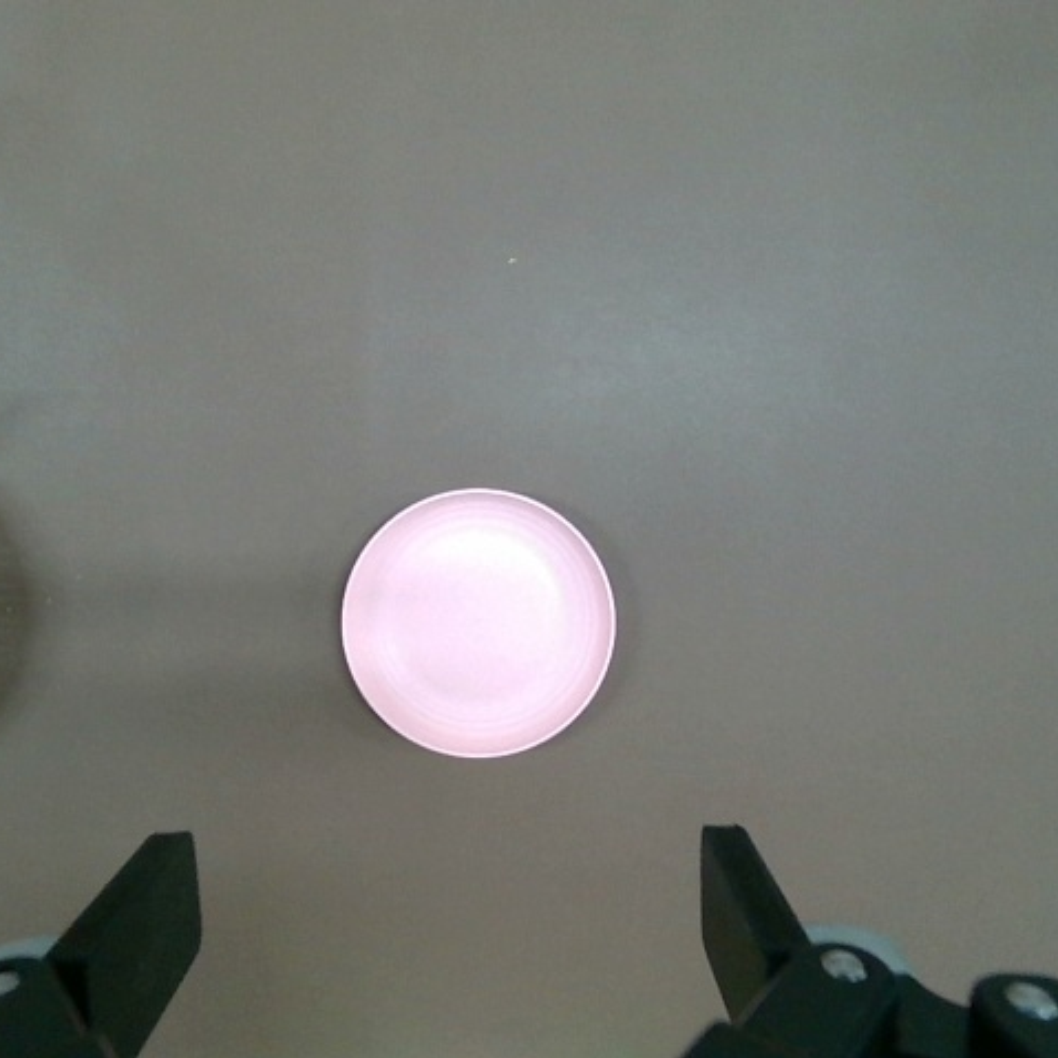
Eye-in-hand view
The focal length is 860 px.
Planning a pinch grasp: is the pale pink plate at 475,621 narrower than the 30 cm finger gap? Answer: Yes
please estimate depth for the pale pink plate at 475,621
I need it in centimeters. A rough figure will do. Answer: 63
